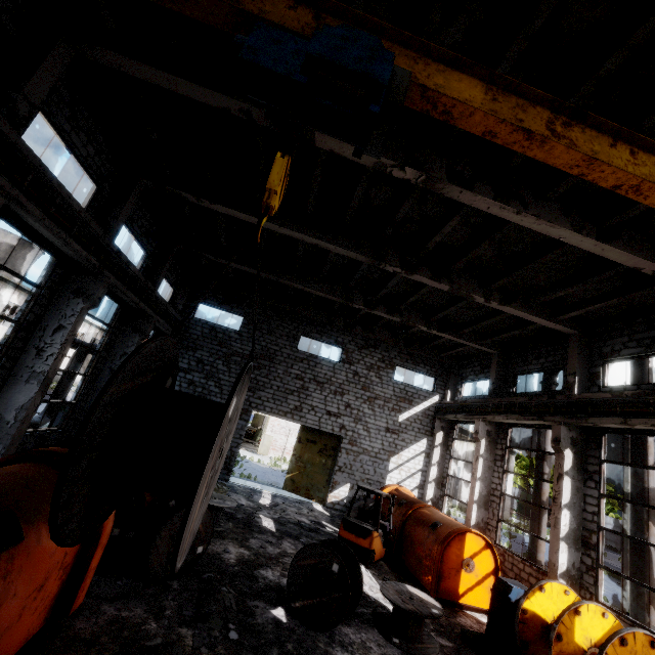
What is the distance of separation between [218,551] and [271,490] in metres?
11.6

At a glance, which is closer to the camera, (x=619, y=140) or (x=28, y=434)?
(x=619, y=140)

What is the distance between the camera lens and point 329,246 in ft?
38.9

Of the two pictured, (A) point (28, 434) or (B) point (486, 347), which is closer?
(A) point (28, 434)

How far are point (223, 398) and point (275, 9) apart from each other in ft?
57.0

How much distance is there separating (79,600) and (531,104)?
33.8 ft

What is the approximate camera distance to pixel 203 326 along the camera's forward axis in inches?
758

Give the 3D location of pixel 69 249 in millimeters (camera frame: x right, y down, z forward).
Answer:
(-6608, -2002, 8375)

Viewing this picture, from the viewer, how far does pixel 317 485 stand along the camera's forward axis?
62.1 ft

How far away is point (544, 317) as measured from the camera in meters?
12.7

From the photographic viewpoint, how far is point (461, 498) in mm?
37188

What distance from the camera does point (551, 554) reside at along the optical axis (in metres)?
10.8

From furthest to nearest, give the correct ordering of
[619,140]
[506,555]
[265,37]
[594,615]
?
[506,555] > [594,615] > [619,140] > [265,37]

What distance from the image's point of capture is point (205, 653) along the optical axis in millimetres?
5512

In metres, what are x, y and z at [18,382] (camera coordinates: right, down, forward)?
(-8.40, 1.49, 8.91)

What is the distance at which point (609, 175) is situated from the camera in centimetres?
431

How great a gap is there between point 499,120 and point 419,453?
1912 centimetres

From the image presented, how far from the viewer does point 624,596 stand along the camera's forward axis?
53.5 ft

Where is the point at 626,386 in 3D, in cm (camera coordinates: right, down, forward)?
(998, 196, 1092)

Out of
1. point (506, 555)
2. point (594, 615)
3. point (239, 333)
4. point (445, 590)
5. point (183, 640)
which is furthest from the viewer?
point (239, 333)

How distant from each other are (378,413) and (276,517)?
833 centimetres

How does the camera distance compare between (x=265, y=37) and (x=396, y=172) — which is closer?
(x=265, y=37)

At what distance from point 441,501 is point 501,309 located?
1219 cm
